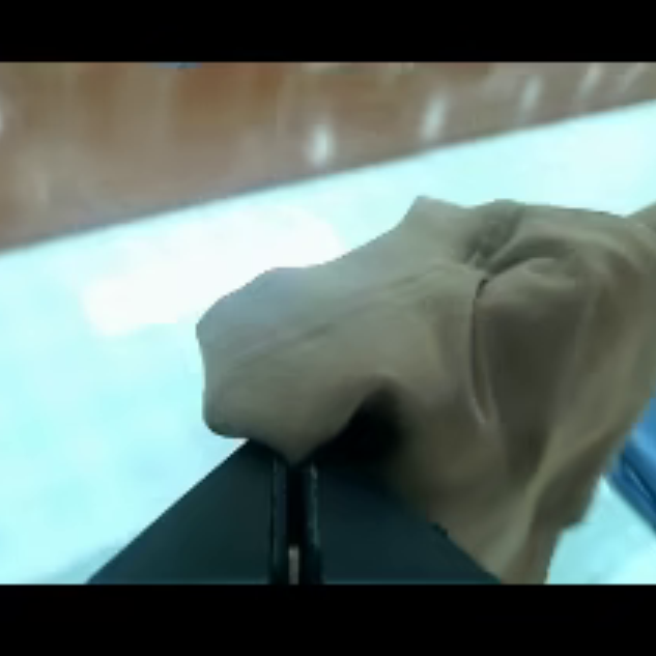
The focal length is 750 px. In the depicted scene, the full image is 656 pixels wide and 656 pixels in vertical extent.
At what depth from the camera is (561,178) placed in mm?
1175

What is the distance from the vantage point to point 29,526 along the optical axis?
0.635 m

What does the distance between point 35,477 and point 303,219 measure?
473 mm

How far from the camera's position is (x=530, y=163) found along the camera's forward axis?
46.41 inches

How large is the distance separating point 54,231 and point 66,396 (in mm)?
224

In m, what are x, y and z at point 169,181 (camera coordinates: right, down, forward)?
(-0.193, -0.178, 0.905)

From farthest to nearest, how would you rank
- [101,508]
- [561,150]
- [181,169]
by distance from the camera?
[561,150]
[181,169]
[101,508]

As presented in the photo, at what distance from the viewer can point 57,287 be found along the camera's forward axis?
799mm

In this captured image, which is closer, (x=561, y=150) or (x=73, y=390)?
(x=73, y=390)

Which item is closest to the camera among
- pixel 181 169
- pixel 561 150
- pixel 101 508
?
pixel 101 508

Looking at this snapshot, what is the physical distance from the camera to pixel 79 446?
0.695 meters

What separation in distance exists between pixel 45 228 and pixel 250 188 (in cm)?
27.2

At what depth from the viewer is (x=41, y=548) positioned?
62.7 cm

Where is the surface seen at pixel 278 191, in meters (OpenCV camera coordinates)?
(-0.066, -0.182, 0.992)

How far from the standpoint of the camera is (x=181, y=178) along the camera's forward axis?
2.992ft

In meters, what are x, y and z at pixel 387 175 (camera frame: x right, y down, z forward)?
(0.084, -0.218, 1.075)

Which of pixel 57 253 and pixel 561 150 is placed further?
pixel 561 150

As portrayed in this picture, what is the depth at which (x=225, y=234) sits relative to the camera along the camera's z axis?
0.918 metres

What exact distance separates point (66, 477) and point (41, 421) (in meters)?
0.065

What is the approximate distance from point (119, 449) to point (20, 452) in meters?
0.089

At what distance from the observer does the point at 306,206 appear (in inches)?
38.93

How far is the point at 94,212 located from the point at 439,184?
0.492m

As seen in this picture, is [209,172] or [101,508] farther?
[209,172]
